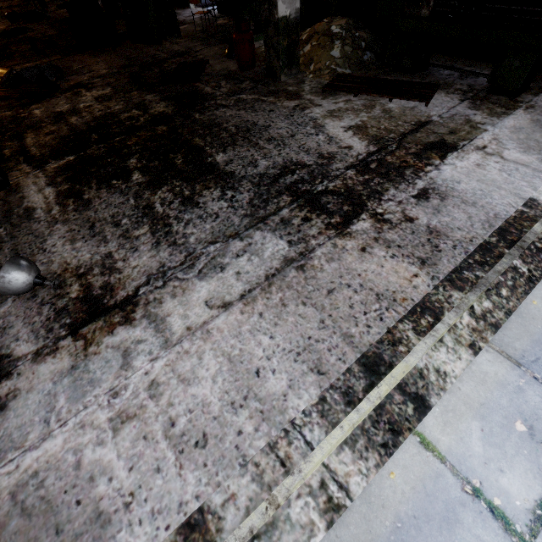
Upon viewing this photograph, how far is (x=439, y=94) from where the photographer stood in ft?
16.2

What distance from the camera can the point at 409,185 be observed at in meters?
3.42

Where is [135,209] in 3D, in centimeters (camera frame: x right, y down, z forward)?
(-181, -82, 361)

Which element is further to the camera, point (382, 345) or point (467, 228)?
point (467, 228)

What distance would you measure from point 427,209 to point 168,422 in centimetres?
334

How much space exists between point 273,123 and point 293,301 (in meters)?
3.67

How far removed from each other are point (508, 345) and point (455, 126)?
3.58 m

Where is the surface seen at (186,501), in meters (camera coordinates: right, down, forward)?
(-0.53, 1.46, 1.71)

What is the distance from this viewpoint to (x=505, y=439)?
6.07ft

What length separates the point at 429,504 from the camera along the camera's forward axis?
168 centimetres

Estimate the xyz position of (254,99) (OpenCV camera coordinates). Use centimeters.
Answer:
(-34, -348, 550)

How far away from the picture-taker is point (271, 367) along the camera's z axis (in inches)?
86.0

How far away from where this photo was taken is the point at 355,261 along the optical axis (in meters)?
2.77

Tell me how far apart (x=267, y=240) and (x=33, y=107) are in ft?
23.8

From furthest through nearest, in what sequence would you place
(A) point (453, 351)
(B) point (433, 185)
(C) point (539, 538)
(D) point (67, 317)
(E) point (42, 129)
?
(E) point (42, 129)
(B) point (433, 185)
(D) point (67, 317)
(A) point (453, 351)
(C) point (539, 538)

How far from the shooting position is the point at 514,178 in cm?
334

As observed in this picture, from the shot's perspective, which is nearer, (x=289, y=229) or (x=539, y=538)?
(x=539, y=538)

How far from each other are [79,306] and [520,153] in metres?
5.68

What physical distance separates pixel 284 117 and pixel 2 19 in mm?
22618

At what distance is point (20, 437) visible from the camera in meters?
2.03

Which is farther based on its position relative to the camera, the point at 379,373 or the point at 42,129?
the point at 42,129

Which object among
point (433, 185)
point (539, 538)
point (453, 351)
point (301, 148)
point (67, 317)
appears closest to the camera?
point (539, 538)

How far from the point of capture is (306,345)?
7.45 feet
